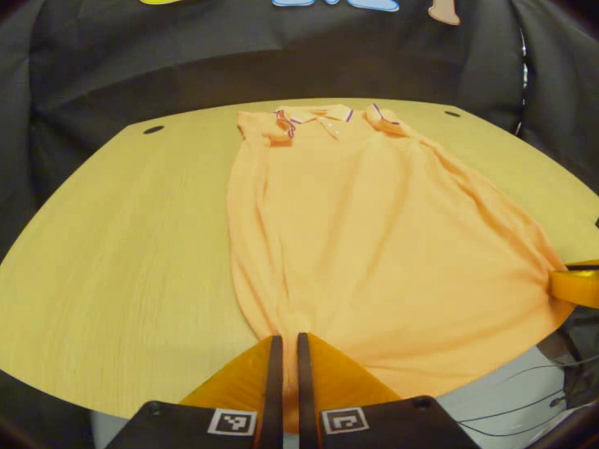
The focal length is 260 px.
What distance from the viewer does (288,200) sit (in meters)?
0.28

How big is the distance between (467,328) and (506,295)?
2.46 inches

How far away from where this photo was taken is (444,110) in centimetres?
68.9

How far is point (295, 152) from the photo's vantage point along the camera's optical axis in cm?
38.1

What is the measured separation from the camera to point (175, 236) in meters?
0.24

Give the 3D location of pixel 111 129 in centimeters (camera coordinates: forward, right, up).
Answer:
(64.8, -62.7, 36.9)

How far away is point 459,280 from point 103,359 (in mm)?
293

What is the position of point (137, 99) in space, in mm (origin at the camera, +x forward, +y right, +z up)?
(606, -502, 451)

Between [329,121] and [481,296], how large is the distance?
0.46 m

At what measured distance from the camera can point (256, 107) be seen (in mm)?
648

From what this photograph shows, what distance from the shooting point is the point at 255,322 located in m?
0.16

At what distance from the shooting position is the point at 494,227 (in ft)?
0.76

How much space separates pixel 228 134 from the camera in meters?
0.48

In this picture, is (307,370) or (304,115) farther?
(304,115)

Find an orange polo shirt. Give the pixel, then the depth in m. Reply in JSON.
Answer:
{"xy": [370, 237], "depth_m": 0.230}

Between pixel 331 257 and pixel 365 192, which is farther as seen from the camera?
pixel 365 192

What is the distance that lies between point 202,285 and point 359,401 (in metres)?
0.15

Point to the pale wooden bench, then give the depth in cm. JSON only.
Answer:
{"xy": [118, 253], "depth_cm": 21.4}
